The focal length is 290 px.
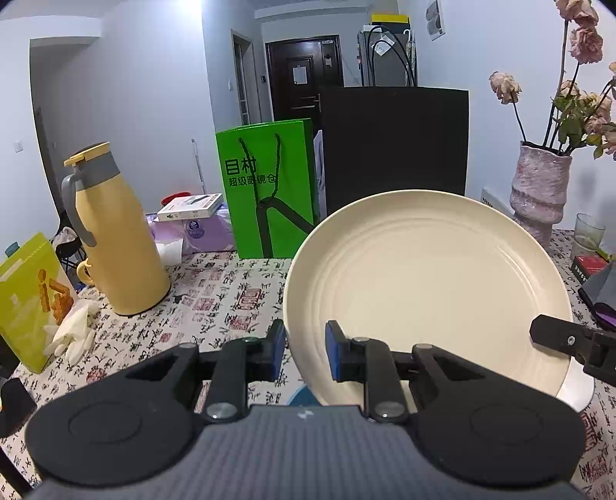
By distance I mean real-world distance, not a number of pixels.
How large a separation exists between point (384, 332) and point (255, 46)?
4.870 m

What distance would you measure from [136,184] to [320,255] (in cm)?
353.8

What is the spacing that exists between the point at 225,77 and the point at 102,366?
10.878 ft

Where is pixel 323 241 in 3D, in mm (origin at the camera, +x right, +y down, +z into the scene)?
(12, -10, 204)

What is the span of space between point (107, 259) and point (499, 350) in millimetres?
555

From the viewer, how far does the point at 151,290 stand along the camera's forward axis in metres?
0.496

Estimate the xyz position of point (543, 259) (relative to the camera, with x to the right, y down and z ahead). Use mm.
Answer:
(175, 3, 158)

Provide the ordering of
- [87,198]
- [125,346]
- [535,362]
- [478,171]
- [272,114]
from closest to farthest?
[535,362]
[87,198]
[125,346]
[478,171]
[272,114]

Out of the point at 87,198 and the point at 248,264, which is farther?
the point at 248,264

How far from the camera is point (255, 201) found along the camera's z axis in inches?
22.25

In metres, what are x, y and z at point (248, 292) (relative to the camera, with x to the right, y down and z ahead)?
(-0.107, 0.069, 0.527)

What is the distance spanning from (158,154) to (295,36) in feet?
10.150

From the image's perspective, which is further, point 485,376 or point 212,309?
point 212,309

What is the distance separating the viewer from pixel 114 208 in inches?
16.11

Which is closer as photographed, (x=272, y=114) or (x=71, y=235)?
(x=71, y=235)

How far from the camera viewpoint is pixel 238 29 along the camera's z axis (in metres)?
2.907

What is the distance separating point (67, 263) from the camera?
1958 mm

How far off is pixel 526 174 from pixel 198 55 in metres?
2.926

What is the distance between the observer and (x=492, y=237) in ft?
0.636

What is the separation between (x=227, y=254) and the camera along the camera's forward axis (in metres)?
0.654

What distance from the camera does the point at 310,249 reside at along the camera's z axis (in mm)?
197

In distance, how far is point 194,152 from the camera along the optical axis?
273.0 centimetres

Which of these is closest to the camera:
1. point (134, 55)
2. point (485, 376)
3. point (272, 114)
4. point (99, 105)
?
point (485, 376)
